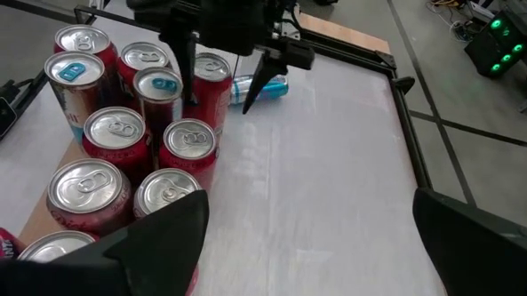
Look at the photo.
Which direction, right or left, do you sweep the silver can at 59,243 to get it farther from the gripper, as the camera sees it? Return JSON.
=> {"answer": "left"}
With the camera's leftward direction counted as positive, is the sideways correction the gripper needs to line up with the silver can at 59,243 negative or positive? Return JSON.
=> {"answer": "positive"}
